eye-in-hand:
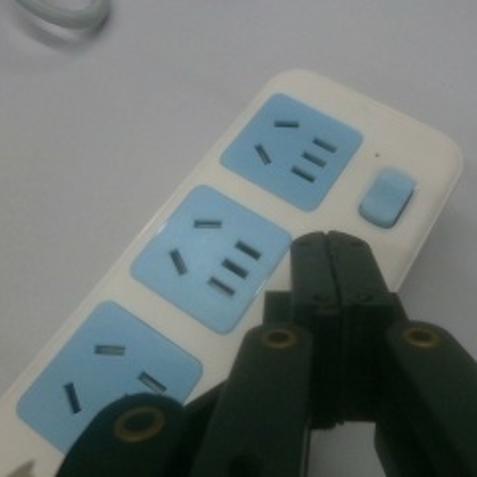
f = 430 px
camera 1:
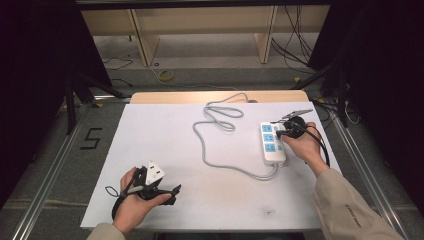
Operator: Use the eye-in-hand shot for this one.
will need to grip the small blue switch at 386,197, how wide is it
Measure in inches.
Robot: 0.4
